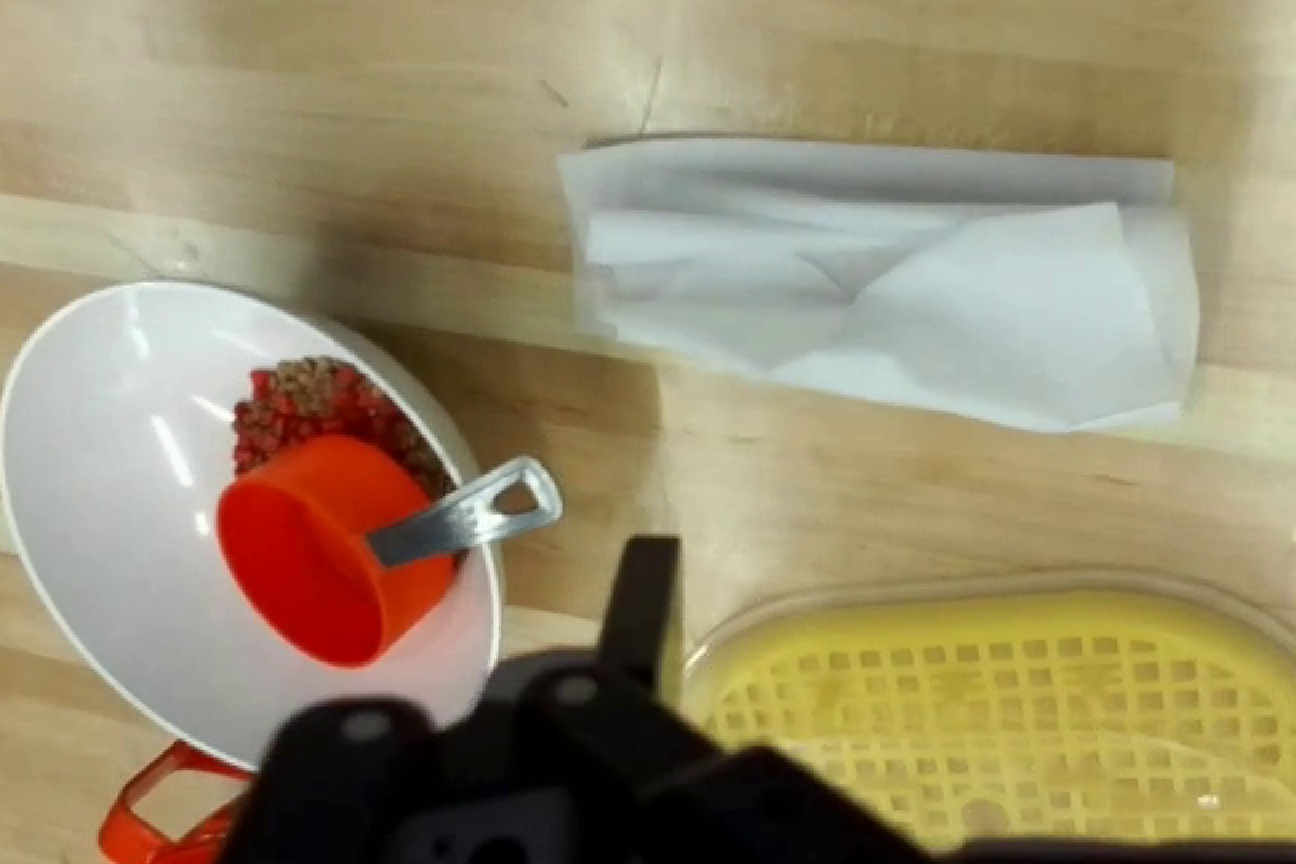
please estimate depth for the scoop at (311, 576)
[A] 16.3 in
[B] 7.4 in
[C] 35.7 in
[A]
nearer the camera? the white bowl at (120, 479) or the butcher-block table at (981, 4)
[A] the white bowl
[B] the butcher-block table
[B]
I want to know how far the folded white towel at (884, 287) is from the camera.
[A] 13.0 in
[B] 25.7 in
[A]
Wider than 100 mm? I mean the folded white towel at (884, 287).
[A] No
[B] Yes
[A]
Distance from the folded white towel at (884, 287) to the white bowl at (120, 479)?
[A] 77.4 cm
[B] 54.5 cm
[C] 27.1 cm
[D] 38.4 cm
[C]
